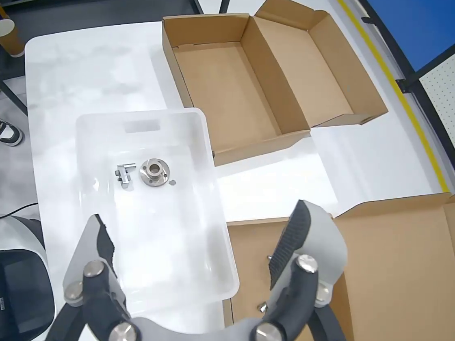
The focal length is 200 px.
Operator: Between saying the flange is on the photo's right and saying it is on the photo's left, which is accurate, the first or the second?
Robot: the second
Operator: After exchanging the two side halves of this picture, would the right half contain the flange?
Robot: yes
Operator: Laying a cloth over one half of the frame, left or right, which half leaves the bracket uncovered?
Robot: right
